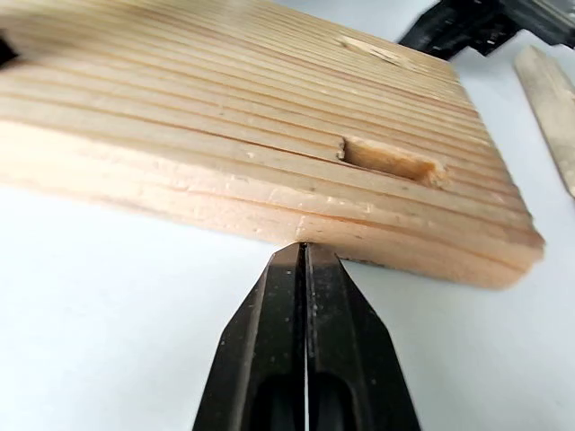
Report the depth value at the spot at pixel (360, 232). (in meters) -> 0.088
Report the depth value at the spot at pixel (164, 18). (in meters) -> 0.125
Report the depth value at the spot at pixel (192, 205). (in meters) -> 0.088
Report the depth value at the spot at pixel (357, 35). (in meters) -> 0.174
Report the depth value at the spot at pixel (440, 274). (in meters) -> 0.104
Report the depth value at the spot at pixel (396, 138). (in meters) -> 0.110
